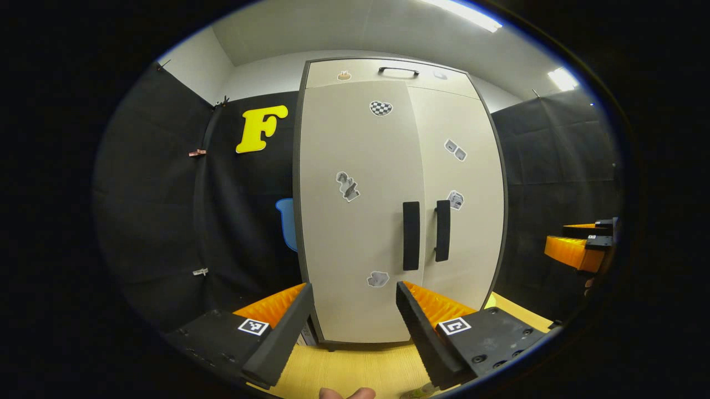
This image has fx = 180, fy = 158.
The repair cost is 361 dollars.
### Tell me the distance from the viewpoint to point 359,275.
The depth is 339 mm.

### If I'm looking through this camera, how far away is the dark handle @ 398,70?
The camera is 354 mm from the dark handle @ 398,70.

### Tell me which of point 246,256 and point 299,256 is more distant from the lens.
It would be point 246,256.

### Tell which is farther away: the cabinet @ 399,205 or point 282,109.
The more distant is point 282,109.

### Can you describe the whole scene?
A pale two-door cabinet decorated with stickers stands in the middle of a fisheye view, with black fabric hanging on both sides. A yellow letter F is on the fabric to the left, and lights shine on the ceiling. Black and orange gripper jaws reach in from the bottom, above a light wood-coloured surface.

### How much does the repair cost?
The repair costs 361 dollars.

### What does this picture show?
A wide-angle view shows a gripper's two jaws in front of a pale cabinet with dark handles and several stickers on it.

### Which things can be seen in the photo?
A pale cabinet, dark handles, stickers, a yellow letter F, black curtains, ceiling lights and gripper jaws are in view.

